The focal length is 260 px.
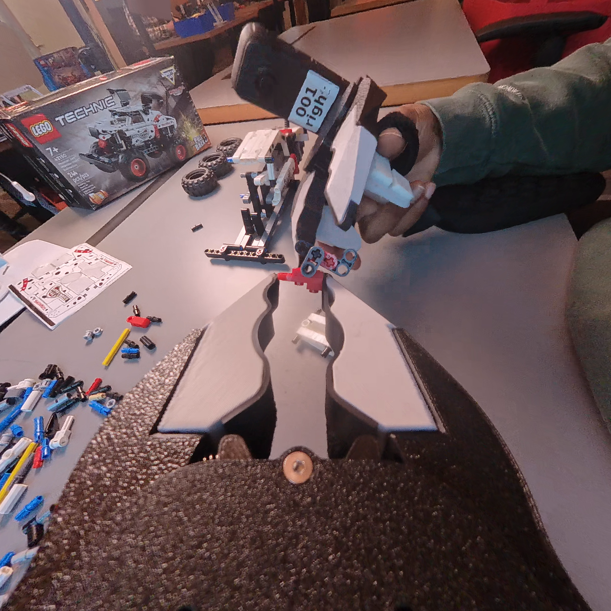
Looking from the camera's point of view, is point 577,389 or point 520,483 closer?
point 520,483

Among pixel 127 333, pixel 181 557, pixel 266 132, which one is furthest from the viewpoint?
pixel 266 132

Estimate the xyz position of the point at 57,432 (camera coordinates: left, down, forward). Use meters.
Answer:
(0.200, 0.103, 0.206)

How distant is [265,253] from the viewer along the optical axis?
285 millimetres

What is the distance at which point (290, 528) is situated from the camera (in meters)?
0.04

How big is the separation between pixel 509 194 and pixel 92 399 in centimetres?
43.7

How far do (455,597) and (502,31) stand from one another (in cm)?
97.3

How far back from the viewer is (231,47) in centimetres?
295.3

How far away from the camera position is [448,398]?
0.07 m

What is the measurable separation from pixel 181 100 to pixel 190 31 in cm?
284.2

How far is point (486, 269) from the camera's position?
237 mm

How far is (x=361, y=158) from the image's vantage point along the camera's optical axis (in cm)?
13.8

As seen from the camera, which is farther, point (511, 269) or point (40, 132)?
point (40, 132)

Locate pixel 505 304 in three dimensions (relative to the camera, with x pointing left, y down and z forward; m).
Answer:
(-0.166, -0.001, 0.213)

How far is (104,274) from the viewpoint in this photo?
32.6 centimetres

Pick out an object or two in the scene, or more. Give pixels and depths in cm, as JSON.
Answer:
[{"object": "grey table", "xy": [463, 330], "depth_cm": 20.5}, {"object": "partly built truck chassis", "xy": [264, 185], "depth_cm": 30.4}, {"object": "sticker sheet", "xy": [66, 281], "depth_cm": 32.7}, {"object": "Lego box", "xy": [109, 132], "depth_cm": 41.8}]

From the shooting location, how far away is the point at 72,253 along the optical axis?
0.37 metres

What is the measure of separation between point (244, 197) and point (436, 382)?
307 millimetres
